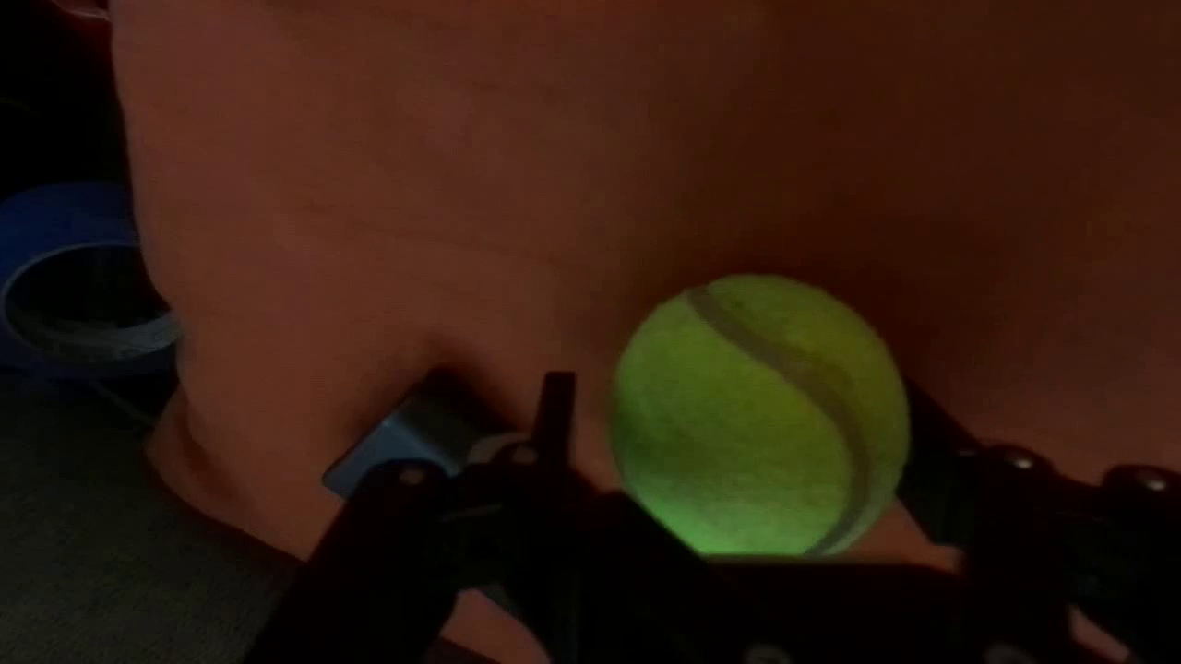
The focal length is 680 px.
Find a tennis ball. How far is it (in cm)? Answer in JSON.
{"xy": [760, 427], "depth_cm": 12.1}
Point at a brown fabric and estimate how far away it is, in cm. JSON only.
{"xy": [445, 173], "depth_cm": 15.7}
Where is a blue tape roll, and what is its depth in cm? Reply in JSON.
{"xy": [63, 219], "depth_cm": 28.6}
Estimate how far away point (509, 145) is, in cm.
15.0
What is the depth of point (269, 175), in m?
0.172
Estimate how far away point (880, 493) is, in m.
0.125
